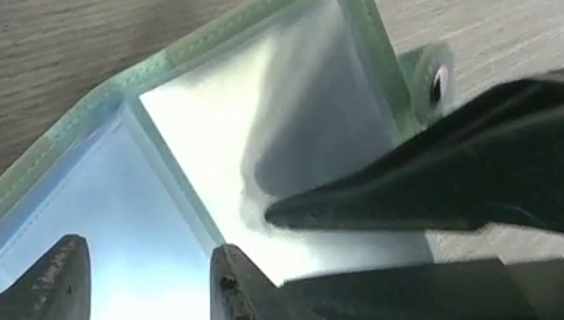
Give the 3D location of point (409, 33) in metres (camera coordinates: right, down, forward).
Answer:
(0.056, -0.057, 0.324)

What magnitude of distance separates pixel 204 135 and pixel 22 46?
0.184 ft

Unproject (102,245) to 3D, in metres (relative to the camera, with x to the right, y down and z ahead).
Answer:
(-0.049, 0.023, 0.180)

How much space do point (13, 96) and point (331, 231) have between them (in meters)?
0.090

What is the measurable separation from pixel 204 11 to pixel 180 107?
4.5 cm

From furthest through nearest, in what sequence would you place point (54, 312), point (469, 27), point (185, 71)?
point (469, 27)
point (185, 71)
point (54, 312)

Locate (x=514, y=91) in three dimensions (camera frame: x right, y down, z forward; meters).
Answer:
(0.057, -0.017, 0.183)

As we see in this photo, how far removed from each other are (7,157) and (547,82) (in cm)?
12.9

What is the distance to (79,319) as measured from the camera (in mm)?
126

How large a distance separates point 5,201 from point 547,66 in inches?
15.27

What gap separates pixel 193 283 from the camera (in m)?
0.201

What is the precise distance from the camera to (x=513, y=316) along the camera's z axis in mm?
155

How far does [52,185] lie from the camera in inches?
6.65

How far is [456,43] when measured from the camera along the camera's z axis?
362mm

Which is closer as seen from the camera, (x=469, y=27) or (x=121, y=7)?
(x=121, y=7)

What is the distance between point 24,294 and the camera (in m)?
0.101

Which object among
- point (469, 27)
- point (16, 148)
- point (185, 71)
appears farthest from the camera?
point (469, 27)

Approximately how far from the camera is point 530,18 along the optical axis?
439 mm

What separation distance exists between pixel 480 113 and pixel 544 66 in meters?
0.298

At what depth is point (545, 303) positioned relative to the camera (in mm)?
160

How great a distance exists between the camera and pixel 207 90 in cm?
19.0

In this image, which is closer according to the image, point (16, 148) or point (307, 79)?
point (16, 148)

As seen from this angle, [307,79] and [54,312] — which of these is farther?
[307,79]
